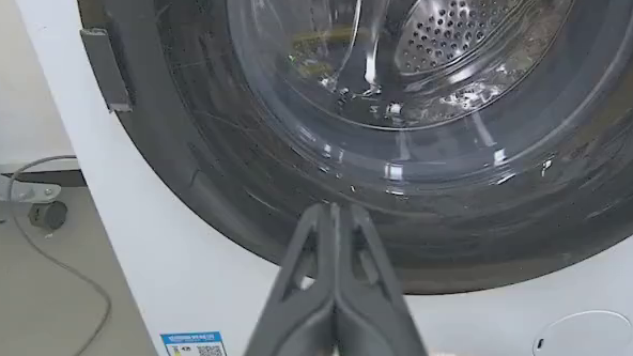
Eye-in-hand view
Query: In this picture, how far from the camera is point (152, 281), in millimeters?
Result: 546 mm.
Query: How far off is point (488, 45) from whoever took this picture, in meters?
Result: 0.433 m.
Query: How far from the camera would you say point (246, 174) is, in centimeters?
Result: 43.9 cm.
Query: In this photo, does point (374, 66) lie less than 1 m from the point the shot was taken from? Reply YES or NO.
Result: YES.
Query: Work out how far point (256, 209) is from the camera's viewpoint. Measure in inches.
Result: 17.7 in.
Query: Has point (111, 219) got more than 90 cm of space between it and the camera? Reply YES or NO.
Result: NO.
